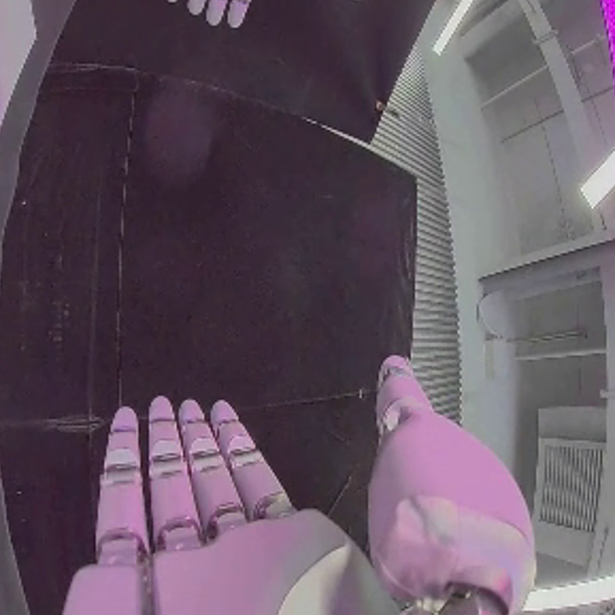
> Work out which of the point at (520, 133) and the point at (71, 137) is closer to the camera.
the point at (71, 137)
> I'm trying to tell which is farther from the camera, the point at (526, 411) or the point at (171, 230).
the point at (526, 411)
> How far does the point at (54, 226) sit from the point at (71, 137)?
0.20 m
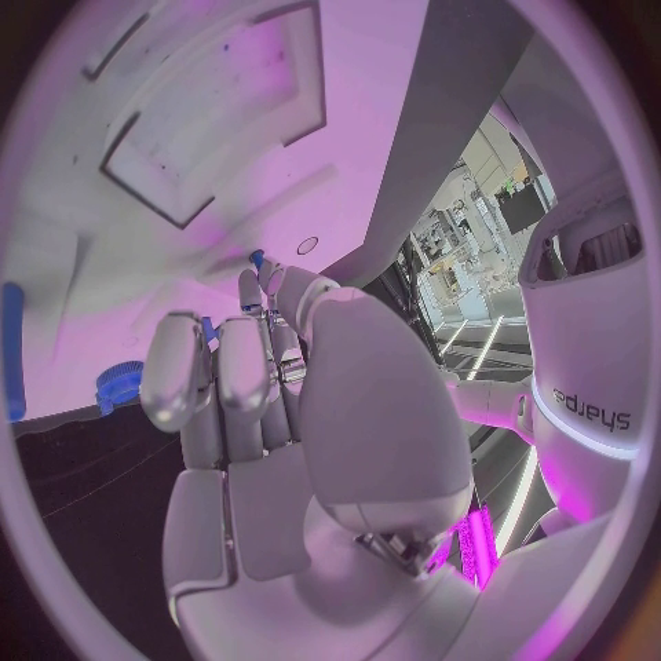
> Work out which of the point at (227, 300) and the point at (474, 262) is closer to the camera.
the point at (227, 300)
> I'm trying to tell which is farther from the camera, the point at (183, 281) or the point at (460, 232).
the point at (460, 232)
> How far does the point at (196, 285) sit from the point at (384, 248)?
0.36 m
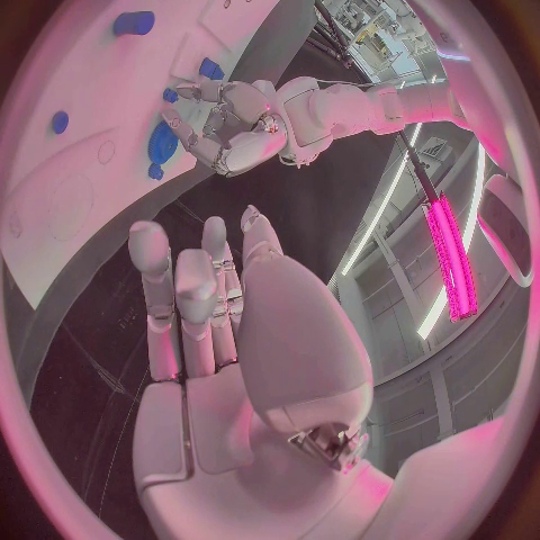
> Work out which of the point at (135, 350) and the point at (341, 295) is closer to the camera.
the point at (135, 350)
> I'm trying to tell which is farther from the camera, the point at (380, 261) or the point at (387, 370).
the point at (380, 261)
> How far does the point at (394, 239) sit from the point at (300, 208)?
2.27 m
